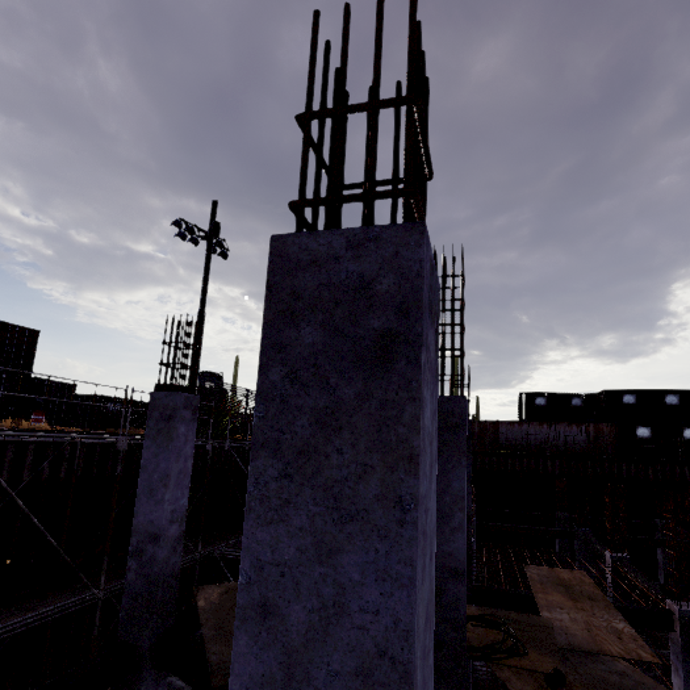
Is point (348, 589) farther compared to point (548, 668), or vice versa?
point (548, 668)

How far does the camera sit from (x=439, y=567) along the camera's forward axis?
5656 millimetres

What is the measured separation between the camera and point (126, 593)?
7030mm

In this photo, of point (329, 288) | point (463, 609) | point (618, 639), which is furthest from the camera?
point (618, 639)

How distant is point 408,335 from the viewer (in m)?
1.43

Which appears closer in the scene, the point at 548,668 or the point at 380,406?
the point at 380,406

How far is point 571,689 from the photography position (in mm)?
5577

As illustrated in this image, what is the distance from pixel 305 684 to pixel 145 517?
7.12 meters

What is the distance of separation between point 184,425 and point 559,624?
8.21m

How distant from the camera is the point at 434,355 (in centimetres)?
178

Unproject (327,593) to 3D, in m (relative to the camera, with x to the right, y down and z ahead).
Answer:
(-0.05, 0.80, 1.30)

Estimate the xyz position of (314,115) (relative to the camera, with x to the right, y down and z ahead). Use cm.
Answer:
(-12, -95, 182)

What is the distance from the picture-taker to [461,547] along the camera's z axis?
563cm

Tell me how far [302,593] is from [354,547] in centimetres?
23

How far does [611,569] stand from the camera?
12918 mm

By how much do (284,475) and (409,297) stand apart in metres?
0.75

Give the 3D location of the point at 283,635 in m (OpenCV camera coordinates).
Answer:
(-0.20, 0.94, 1.31)

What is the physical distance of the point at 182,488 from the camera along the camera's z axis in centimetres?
763

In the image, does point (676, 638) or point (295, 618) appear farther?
point (676, 638)

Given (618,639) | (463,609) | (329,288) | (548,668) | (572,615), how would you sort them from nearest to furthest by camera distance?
(329,288), (463,609), (548,668), (618,639), (572,615)

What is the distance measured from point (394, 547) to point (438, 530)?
200 inches

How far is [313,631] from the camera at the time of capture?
1288mm

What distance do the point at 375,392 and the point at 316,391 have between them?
21cm
